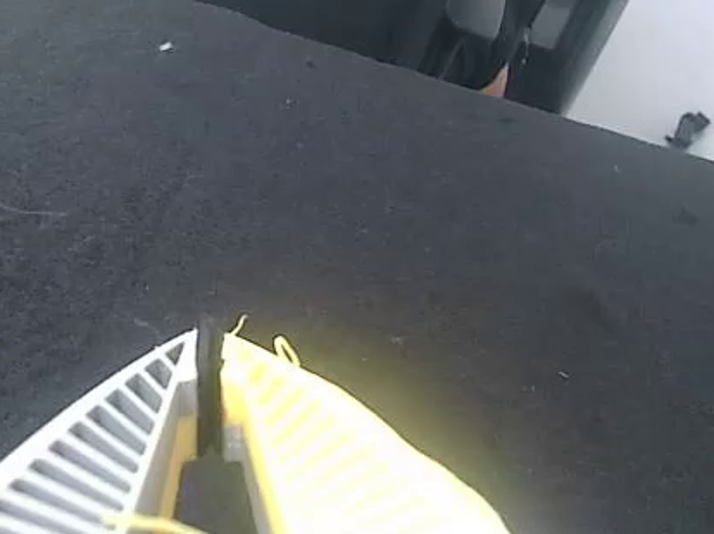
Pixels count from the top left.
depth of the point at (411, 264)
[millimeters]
361
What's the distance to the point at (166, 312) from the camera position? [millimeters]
303
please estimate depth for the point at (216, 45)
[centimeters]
47.0
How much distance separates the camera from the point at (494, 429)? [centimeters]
30.2
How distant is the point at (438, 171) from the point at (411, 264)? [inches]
3.3
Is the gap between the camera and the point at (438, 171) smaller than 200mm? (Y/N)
N
